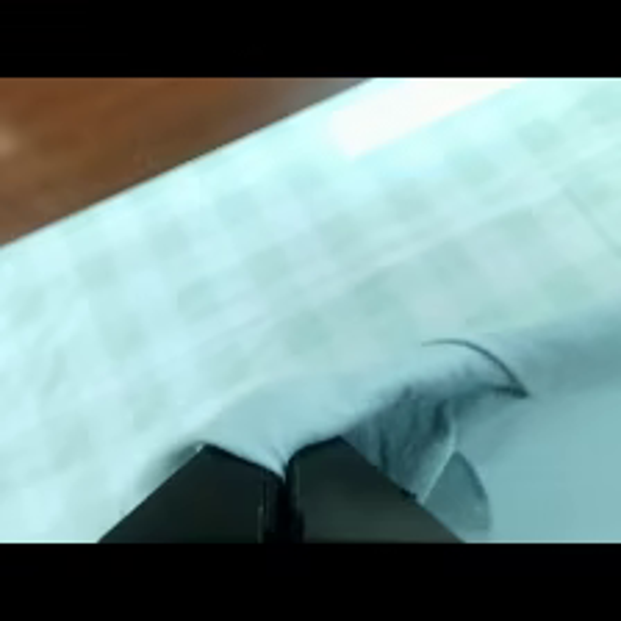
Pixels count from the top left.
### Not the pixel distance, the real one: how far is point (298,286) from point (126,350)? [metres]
approx. 0.173 m

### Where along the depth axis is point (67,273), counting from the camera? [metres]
approx. 0.666 m

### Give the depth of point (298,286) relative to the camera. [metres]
approx. 0.639 m

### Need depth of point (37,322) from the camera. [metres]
approx. 0.648 m

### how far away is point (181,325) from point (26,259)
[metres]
approx. 0.184 m

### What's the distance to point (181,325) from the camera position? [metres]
approx. 0.633 m

